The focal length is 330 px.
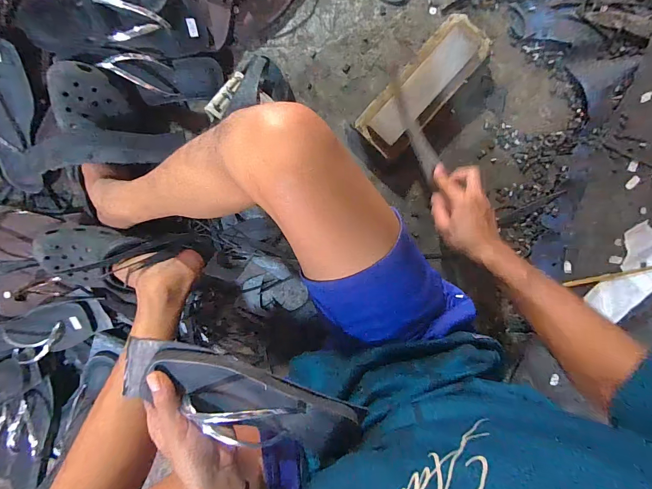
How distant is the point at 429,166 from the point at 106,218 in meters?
0.517

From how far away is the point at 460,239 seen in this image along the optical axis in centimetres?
47.5

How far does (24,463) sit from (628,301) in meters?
1.093

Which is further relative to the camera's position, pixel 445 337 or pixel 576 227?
pixel 576 227

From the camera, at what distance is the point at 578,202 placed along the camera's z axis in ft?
1.877

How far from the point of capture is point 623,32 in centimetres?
53.4

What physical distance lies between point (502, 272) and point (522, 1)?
0.458 m

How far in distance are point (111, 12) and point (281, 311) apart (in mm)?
521

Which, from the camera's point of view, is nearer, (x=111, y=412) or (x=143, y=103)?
(x=111, y=412)

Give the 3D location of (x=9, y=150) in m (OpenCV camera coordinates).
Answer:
(-0.503, -0.149, 0.531)

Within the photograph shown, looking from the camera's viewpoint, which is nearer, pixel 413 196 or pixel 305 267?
pixel 305 267

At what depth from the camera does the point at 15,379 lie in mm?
585

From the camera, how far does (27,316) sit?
23.07 inches

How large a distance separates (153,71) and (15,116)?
218 millimetres

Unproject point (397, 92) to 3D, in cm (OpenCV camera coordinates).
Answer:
(11.2, -23.8, 52.3)

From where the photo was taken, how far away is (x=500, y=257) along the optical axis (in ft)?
1.450

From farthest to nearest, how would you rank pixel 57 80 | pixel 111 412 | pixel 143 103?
1. pixel 143 103
2. pixel 57 80
3. pixel 111 412

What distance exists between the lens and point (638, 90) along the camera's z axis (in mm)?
541

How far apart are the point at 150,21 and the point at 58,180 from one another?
31.2cm

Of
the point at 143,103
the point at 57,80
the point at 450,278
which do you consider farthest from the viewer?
the point at 450,278

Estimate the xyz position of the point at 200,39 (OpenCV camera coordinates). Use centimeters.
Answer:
(-20.1, -32.7, 53.3)

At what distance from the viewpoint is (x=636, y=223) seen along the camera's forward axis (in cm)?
56.3

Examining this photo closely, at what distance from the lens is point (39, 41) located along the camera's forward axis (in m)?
0.466
